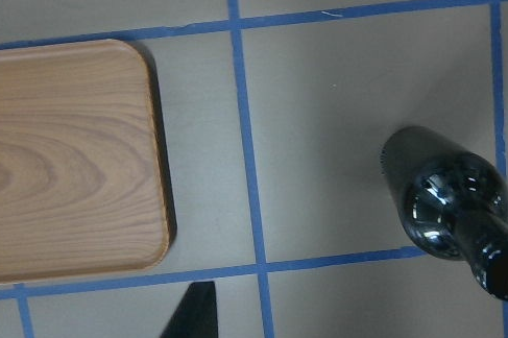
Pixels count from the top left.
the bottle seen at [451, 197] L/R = Right.
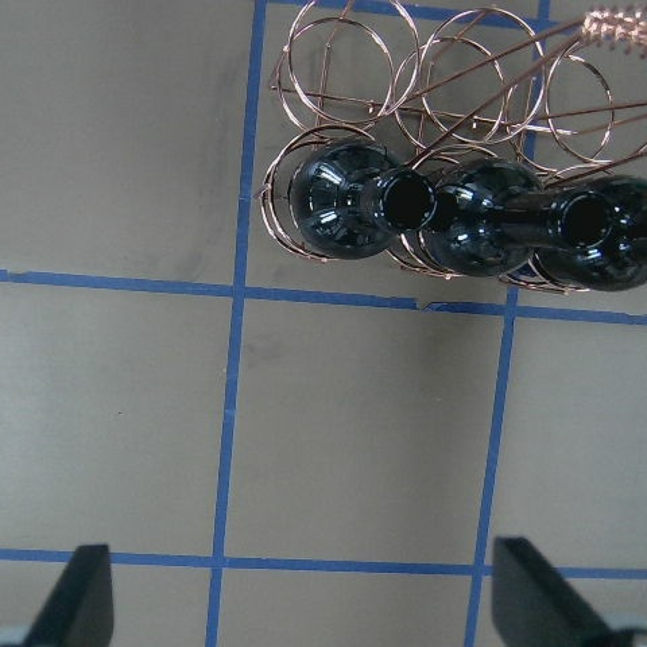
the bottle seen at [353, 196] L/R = Right.
